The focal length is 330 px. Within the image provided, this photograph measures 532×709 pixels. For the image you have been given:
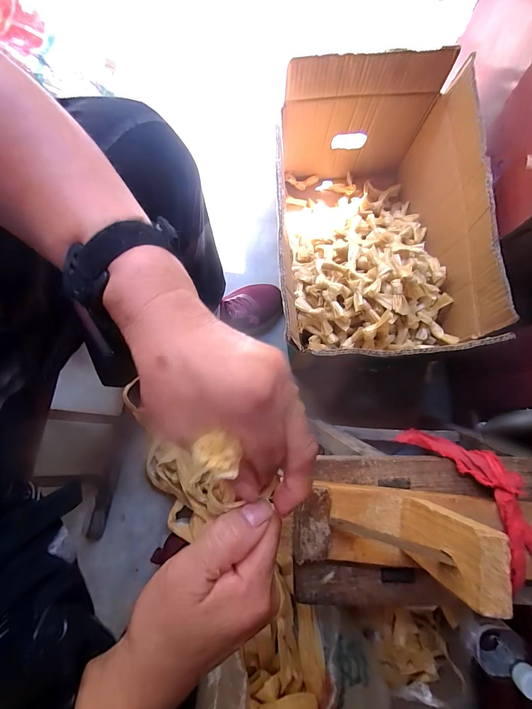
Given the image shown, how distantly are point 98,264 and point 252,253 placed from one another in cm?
57.6

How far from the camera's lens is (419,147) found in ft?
2.123

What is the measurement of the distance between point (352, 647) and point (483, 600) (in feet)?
1.198

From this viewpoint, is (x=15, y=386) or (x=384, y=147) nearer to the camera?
(x=15, y=386)

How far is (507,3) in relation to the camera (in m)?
0.622

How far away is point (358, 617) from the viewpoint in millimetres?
522

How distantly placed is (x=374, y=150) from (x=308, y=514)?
71.8 cm

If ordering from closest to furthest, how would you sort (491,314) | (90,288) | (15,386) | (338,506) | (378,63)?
(90,288)
(338,506)
(15,386)
(491,314)
(378,63)

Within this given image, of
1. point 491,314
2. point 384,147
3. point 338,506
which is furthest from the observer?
point 384,147

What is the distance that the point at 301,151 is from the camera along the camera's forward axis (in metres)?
0.684

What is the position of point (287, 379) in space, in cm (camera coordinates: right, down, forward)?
(1.1, 1.3, 16.7)

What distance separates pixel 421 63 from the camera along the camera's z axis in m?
0.509

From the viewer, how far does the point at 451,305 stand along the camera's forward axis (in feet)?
1.839

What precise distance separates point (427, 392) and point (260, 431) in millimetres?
617

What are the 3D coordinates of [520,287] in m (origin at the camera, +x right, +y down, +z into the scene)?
(0.427, -0.112, 0.548)

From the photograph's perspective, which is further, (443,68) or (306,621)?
(443,68)

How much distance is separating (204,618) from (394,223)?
0.681 metres

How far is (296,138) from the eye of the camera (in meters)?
0.652

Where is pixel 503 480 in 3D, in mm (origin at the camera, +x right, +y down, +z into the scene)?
(208, 110, 287)

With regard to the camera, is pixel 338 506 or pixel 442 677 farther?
pixel 442 677

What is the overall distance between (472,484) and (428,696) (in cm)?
30.2

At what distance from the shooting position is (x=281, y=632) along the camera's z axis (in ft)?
1.418

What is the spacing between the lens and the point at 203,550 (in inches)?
6.61
